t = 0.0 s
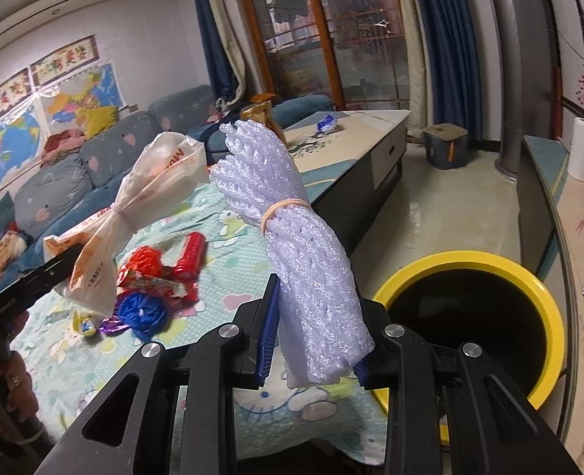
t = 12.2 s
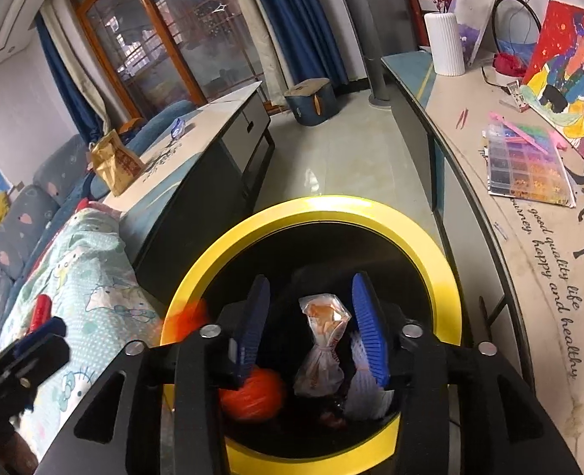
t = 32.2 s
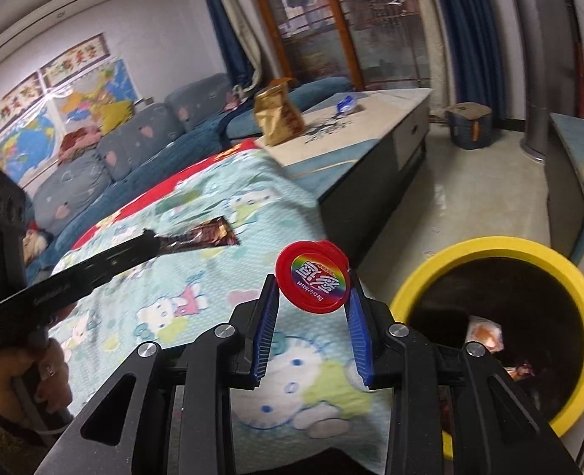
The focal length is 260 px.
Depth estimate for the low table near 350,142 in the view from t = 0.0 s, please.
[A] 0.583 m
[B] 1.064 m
B
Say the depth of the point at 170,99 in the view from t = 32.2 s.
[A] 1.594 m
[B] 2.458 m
B
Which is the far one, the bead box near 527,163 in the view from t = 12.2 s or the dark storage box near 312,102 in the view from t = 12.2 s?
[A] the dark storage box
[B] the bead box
A
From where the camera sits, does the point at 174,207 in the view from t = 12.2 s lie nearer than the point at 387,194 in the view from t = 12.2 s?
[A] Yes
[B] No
A
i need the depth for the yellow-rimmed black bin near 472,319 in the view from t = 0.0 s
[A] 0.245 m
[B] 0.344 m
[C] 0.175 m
B
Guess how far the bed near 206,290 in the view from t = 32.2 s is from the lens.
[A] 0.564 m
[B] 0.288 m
B
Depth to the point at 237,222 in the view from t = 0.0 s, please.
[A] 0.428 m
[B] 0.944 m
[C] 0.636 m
A
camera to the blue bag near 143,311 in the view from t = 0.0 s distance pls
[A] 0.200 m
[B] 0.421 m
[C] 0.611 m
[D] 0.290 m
D
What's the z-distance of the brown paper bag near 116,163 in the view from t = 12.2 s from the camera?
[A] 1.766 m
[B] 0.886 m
B
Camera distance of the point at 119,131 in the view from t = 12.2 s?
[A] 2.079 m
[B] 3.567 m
A
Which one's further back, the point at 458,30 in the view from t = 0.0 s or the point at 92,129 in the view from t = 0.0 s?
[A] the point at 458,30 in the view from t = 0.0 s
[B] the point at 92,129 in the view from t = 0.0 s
B
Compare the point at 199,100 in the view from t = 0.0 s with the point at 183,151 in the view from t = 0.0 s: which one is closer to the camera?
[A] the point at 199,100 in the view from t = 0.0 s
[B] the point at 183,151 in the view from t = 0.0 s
B
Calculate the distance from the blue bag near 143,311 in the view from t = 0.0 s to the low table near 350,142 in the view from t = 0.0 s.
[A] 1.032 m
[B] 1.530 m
A
